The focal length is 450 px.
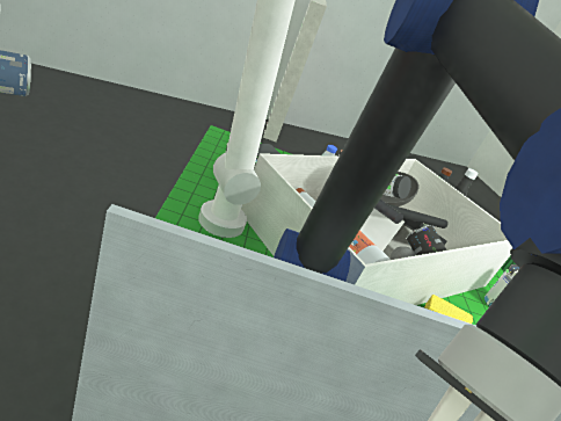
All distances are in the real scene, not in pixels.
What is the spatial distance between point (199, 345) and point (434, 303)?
568 millimetres

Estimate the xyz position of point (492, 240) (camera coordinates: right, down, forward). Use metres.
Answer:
(0.577, 0.083, 1.246)

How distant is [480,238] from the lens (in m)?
1.271

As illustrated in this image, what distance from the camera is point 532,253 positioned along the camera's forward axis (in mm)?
288

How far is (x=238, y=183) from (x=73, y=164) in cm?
194.7

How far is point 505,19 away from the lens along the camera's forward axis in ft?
1.321

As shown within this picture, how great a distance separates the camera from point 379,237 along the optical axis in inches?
43.81

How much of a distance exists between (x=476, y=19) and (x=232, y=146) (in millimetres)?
595

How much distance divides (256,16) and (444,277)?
2.325 feet

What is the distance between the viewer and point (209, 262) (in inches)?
25.84

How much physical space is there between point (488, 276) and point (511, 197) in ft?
3.271

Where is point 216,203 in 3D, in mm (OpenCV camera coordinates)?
(-148, -16, 1025)

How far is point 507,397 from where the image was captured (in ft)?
0.865

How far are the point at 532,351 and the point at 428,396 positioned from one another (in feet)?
1.824

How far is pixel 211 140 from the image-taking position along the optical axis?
1441mm

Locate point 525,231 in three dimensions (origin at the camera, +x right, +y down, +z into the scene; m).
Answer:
(0.163, 0.014, 0.305)

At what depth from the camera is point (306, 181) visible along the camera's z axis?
1.214 m

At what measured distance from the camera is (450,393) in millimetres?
297
